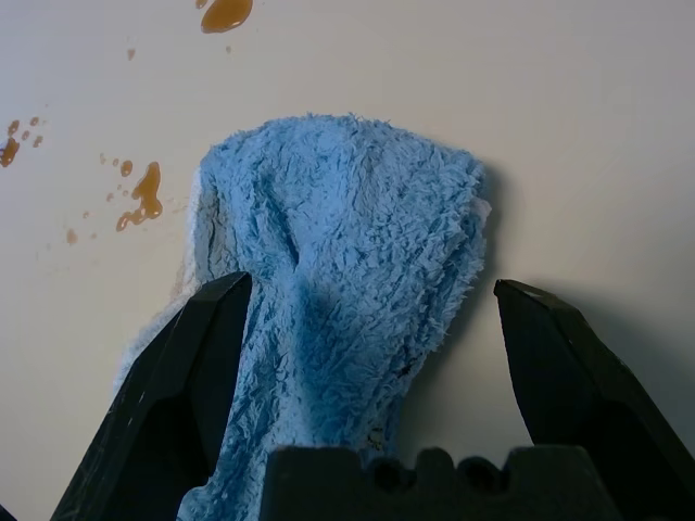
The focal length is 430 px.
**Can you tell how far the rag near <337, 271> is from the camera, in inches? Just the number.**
5.4

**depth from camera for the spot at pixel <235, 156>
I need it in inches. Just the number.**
6.4

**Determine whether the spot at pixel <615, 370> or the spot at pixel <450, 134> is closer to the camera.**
spot at pixel <615, 370>

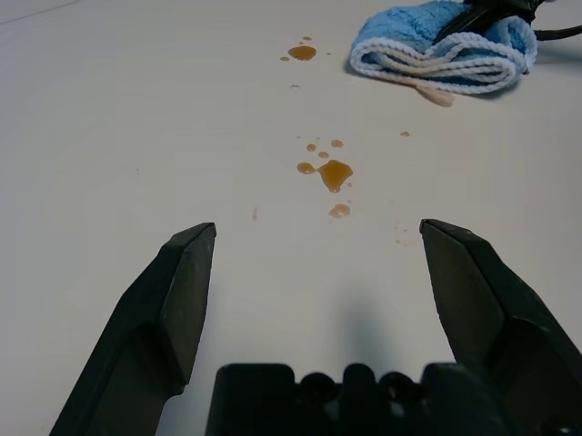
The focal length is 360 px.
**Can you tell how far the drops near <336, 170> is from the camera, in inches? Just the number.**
10.1

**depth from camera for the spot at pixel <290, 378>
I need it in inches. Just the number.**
2.5

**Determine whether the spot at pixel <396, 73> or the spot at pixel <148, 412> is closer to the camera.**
spot at pixel <148, 412>

